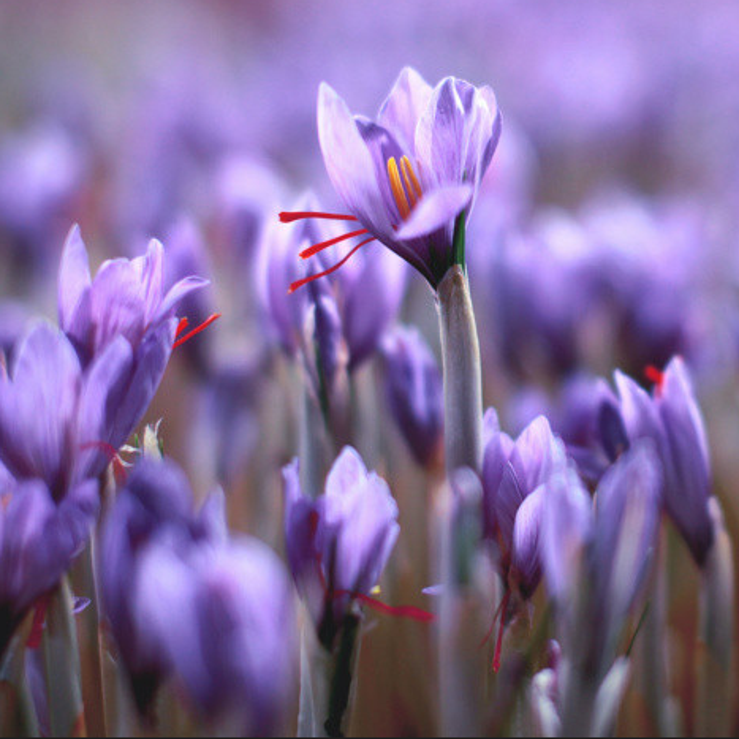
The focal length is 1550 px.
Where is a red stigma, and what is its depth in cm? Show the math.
Position in the image: (329, 269)
Opposite edges: (288, 293), (374, 238)
Size in pixels = sqrt((374 - 288)^2 + (293 - 238)^2) = 102 px
True size: about 2.1 cm
Depth = focal length * true size / size in pixels = 1550 * 2.1 / 102 = 31.9 cm
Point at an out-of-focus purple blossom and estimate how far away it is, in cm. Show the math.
Position in the image: (121, 564)
Opposite edges: (140, 709), (155, 462)
Size in pixels = sqrt((155 - 140)^2 + (709 - 462)^2) = 247 px
True size: about 4.4 cm
Depth = focal length * true size / size in pixels = 1550 * 4.4 / 247 = 27.6 cm
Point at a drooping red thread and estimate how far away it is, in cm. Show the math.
Position in the image: (391, 610)
Opposite edges: (336, 592), (434, 619)
Size in pixels = sqrt((434 - 336)^2 + (619 - 592)^2) = 102 px
True size: about 2.1 cm
Depth = focal length * true size / size in pixels = 1550 * 2.1 / 102 = 31.9 cm
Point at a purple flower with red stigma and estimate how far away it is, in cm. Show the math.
Position in the image: (407, 170)
Opposite edges: (296, 288), (462, 81)
Size in pixels = sqrt((462 - 296)^2 + (288 - 81)^2) = 265 px
True size: about 5.2 cm
Depth = focal length * true size / size in pixels = 1550 * 5.2 / 265 = 30.4 cm
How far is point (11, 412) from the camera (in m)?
0.283
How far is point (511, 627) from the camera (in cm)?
30.5
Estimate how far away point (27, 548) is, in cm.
27.2
